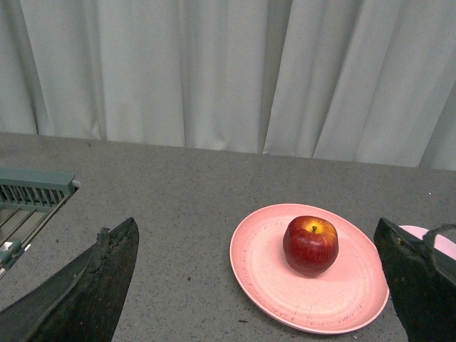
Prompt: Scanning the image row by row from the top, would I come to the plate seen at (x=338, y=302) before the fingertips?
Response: No.

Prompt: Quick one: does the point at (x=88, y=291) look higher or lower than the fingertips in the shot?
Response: The point at (x=88, y=291) is lower in the shot.

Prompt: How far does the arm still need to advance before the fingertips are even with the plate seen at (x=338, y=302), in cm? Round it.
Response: Approximately 17 cm.

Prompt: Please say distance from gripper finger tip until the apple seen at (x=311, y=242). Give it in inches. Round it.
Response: Something like 12 in.

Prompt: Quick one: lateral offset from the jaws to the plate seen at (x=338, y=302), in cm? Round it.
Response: Roughly 14 cm to the right for the plate seen at (x=338, y=302).

